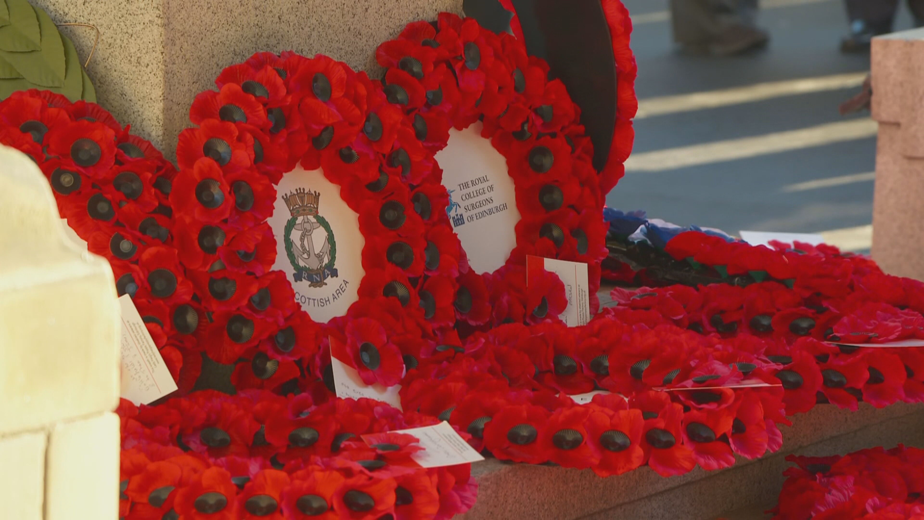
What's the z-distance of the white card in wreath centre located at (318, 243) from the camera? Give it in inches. The camera is 82.7 in from the white card in wreath centre located at (318, 243).
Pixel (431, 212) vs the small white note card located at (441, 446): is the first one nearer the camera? No
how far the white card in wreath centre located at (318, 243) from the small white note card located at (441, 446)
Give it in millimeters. My estimate is 413 mm.
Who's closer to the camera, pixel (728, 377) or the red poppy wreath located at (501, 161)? Pixel (728, 377), by the look of it.
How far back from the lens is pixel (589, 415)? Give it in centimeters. Its depth is about 183.9 cm.
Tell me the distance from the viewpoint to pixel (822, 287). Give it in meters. 2.328 m or so.
